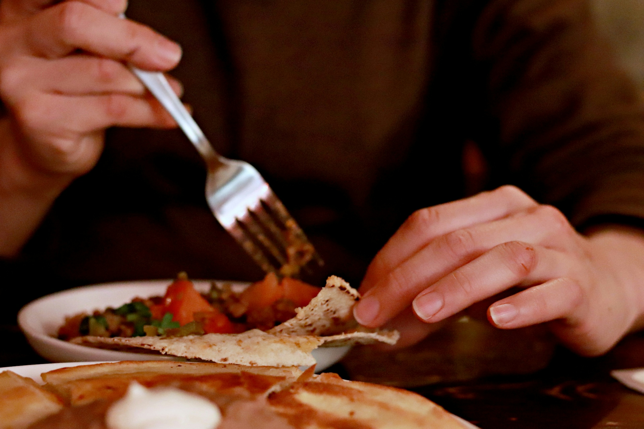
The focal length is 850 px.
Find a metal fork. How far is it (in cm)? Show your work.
Pixel: (240, 196)
Edges: (136, 68), (298, 273)
Span in the image = sqrt((298 - 136)**2 + (273 - 68)**2) = 261 px
Actual span ~ 14.2 cm
Depth = focal length * actual span / span in the image = 850 * 14.2 / 261 = 46.2 cm
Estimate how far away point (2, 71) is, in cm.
43.2
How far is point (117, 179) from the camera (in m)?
0.57
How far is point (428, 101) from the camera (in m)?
0.62
